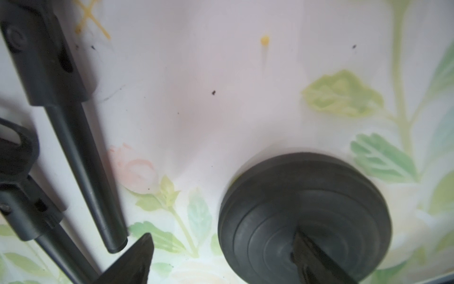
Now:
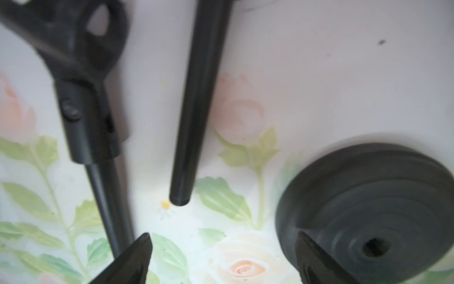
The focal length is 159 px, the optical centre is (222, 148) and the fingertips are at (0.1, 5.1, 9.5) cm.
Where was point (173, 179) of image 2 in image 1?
[101, 234]
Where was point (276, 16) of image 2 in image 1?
[127, 98]
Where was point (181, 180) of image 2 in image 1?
[109, 233]
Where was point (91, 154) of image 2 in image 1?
[36, 228]
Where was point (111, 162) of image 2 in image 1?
[56, 229]
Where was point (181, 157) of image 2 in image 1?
[98, 216]
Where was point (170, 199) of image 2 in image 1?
[107, 249]
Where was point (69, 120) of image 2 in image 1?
[6, 213]
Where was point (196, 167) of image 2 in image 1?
[123, 217]
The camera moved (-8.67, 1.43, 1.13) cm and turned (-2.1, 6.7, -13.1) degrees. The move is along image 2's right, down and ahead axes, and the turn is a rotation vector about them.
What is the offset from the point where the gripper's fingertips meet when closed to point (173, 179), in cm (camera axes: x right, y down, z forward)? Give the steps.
Same point in image 1: (101, 234)
Lens distortion: small
Without the rotation = (101, 234) rotated by (2.1, -6.7, 13.1) degrees = (53, 201)
Shift in x = 53 - 173 = -120 px
Pixels from centre = 53 - 222 = -169 px
Depth = (focal length * move right - pixels from centre * move ahead) / shift = (159 * (-8.67) - (-169) * 1.13) / (-120) = (-1378.53 - (-190.97)) / (-120) = -1187.56 / (-120) = 9.9 cm
Right of the camera = (x - centre x) * depth / focal length = (173 - 222) * 9.9 / 159 = -3.1 cm
Down from the camera = (y - centre y) * depth / focal length = (179 - 148) * 9.9 / 159 = 1.9 cm
From the fingertips = (right, down, depth) - fingertips = (-3.1, 1.9, 9.9) - (0.1, 5.1, 9.5) = (-3.2, -3.2, 0.4) cm
Between the fingers? no
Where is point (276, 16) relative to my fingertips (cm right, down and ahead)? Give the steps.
Same point in image 1: (127, 98)
Lens distortion: small
Without the rotation = (127, 98) rotated by (2.1, -6.7, 13.1) degrees = (115, 63)
Shift in x = 115 - 276 = -161 px
Pixels from centre = 115 - 222 = -107 px
Depth = (focal length * move right - pixels from centre * move ahead) / shift = (159 * (-8.67) - (-107) * 1.13) / (-161) = (-1378.53 - (-120.91)) / (-161) = -1257.62 / (-161) = 7.8 cm
Right of the camera ≈ 2.7 cm
Down from the camera ≈ -6.1 cm
From the fingertips = (right, down, depth) - fingertips = (2.7, -6.1, 7.8) - (0.1, 5.1, 9.5) = (2.6, -11.2, -1.7) cm
Between the fingers? no
